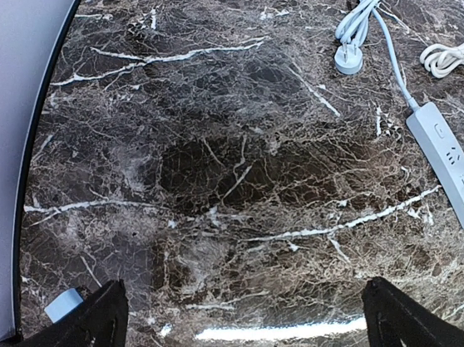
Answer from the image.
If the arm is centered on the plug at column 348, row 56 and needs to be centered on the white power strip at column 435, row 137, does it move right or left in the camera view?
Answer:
Right
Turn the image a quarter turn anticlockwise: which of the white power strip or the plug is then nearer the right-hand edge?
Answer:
The white power strip
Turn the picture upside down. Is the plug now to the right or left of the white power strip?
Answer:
Right
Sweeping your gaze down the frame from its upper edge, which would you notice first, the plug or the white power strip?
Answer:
The plug
